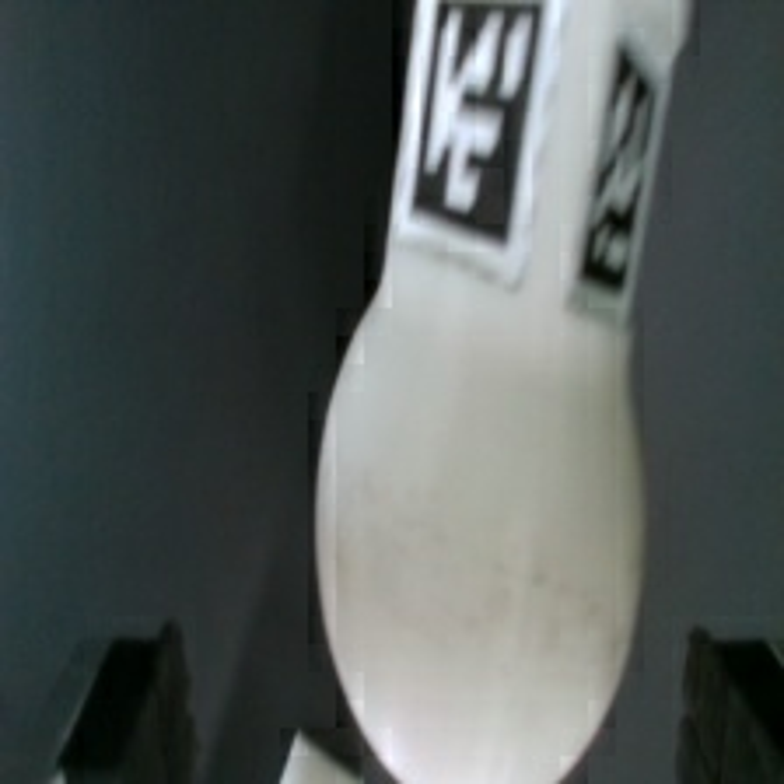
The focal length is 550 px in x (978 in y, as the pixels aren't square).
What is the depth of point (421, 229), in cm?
9.2
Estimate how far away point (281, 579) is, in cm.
13.9
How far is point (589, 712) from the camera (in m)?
0.087
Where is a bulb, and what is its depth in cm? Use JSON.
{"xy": [481, 502], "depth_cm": 8.1}
